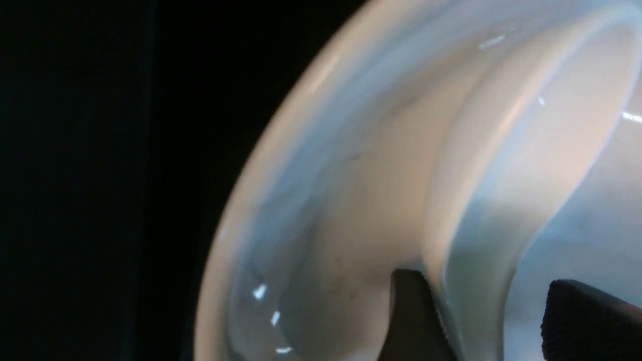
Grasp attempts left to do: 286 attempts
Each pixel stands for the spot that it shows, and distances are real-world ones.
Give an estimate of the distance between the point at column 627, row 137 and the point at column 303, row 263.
8.7 centimeters

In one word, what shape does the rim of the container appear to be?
Round

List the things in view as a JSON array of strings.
["white bowl", "white spoon", "dark gripper fingers"]

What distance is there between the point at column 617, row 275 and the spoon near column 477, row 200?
4.7 centimeters

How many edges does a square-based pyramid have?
A square-based pyramid has eight edges.

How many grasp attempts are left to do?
There are 286 attempts left to do.

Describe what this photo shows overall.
A glossy white bowl fills the right side of the view, with a white spoon resting in it. Two dark gripper fingers reach in from the bottom, on either side of the spoon's narrow part. The background on the left is almost completely black.

